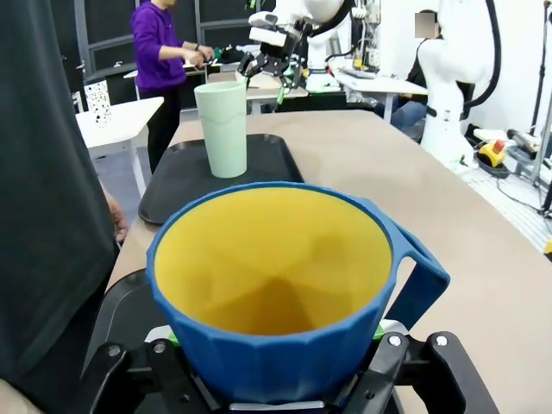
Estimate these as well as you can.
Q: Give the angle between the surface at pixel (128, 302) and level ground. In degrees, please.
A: 2
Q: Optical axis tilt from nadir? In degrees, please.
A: 59
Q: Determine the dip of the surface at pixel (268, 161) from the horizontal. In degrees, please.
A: 1
